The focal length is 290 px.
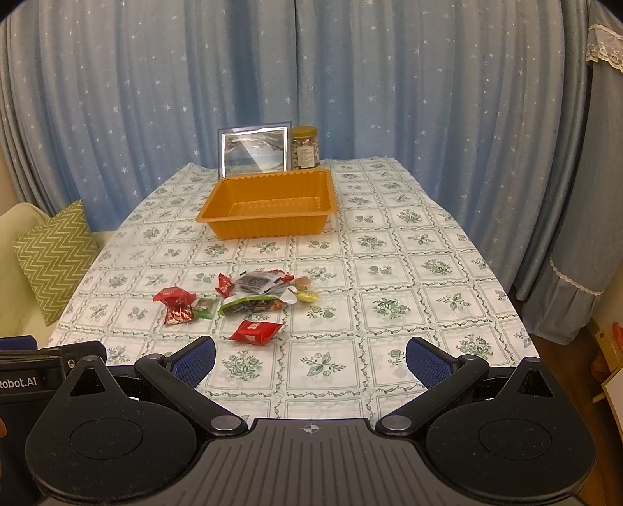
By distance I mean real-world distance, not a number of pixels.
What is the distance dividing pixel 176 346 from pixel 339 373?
0.23m

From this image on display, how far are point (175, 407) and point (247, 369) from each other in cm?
29.6

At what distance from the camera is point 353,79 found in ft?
2.74

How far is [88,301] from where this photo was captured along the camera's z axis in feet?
1.46

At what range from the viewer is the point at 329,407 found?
294 millimetres

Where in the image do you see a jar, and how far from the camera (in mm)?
[306,147], 801 mm

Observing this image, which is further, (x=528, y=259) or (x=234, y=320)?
(x=528, y=259)

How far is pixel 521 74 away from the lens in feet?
2.48

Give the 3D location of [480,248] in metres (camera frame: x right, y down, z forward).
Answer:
(0.888, -0.109, 1.340)

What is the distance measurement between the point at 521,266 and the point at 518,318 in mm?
1231

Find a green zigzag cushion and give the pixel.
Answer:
[58, 261]

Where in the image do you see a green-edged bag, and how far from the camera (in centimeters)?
(251, 304), 42.0 centimeters

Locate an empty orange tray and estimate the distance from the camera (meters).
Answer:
(327, 193), 0.582 meters

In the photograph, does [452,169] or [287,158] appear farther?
[452,169]

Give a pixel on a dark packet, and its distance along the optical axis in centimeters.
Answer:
[255, 281], 42.0 centimeters

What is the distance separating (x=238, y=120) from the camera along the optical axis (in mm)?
940

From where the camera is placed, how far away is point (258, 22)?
2.164 feet

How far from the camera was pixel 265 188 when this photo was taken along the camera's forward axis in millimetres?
683

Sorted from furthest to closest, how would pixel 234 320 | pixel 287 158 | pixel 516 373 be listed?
pixel 287 158 → pixel 234 320 → pixel 516 373

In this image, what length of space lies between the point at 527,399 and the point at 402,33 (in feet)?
3.59

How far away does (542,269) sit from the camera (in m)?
1.15

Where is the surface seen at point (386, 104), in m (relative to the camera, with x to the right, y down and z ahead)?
(0.258, -0.561, 0.855)
